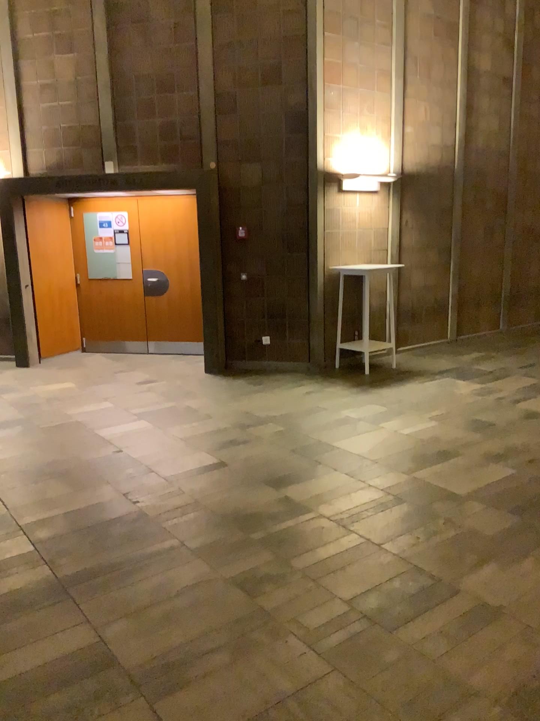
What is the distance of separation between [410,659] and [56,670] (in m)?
1.28

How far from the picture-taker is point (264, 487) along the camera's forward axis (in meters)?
3.73

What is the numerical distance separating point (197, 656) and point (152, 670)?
0.17 meters

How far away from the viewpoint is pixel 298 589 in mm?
2625

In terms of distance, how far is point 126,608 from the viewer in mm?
2504

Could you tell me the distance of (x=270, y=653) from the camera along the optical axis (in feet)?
7.32

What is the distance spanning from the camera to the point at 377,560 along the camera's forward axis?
284cm

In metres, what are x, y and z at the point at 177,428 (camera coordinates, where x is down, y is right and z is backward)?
(0.61, -0.75, -4.87)

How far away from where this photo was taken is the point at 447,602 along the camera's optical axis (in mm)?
2496

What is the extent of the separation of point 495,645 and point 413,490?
1393 mm

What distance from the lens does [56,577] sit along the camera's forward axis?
2740 mm

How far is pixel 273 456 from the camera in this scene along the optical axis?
4246 mm

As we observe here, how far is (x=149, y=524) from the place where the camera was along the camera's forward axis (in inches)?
128

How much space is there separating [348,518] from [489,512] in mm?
778

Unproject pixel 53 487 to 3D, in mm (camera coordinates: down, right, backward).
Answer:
(839, -1343, -3732)

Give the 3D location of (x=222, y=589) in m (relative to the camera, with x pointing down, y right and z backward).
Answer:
(1.04, -0.21, -2.63)
